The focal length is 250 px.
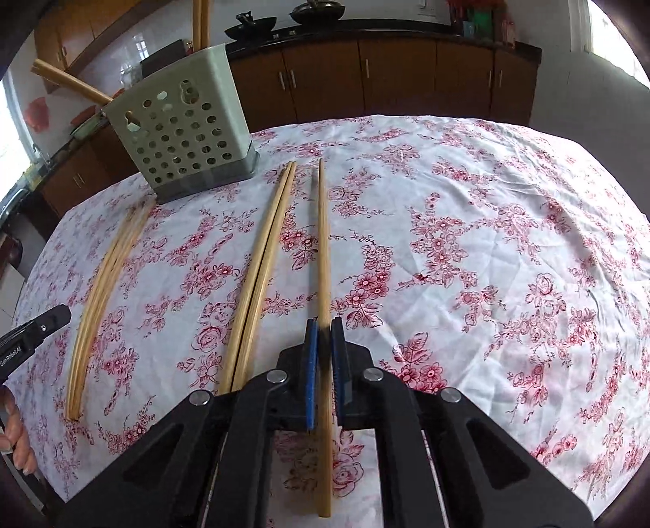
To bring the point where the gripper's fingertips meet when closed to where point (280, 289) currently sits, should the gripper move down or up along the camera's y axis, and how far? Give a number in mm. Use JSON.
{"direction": "up", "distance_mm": 21}

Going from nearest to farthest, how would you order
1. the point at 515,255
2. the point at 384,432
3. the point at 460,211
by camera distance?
the point at 384,432
the point at 515,255
the point at 460,211

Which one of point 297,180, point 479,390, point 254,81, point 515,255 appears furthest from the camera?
point 254,81

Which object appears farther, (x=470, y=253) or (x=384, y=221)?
(x=384, y=221)

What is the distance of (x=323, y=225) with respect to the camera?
0.176 m

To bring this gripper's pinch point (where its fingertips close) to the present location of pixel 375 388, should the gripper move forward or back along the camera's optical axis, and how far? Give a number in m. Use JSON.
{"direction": "back", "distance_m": 0.058}

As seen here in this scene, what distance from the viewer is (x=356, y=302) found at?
13.8 cm

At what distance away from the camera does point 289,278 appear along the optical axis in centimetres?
15.5

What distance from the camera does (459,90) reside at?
1.001m

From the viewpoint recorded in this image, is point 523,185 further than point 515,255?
Yes

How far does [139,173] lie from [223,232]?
0.316 m

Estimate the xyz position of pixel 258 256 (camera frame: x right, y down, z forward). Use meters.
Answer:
(-0.044, -0.005, 0.163)

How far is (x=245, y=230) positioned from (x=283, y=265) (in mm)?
53

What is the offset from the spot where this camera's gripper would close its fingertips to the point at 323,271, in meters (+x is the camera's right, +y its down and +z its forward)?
(-0.002, -0.032, 0.022)

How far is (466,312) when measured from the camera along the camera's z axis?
12.2 cm

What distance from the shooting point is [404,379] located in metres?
0.108

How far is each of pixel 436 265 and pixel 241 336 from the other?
0.405 feet

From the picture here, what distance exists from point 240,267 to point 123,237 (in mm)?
184

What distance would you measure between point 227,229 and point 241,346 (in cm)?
10.5

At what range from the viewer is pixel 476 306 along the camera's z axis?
0.123 metres

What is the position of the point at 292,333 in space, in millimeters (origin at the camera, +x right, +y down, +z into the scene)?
(-17, 38, 132)

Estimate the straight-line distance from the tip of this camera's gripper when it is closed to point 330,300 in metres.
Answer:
0.020

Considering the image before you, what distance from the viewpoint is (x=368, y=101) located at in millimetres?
1123

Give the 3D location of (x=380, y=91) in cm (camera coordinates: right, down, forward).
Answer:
(29.2, -90.6, 107.3)

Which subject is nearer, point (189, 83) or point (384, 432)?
point (384, 432)

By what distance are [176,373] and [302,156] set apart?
0.231m

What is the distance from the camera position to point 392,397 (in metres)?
0.066
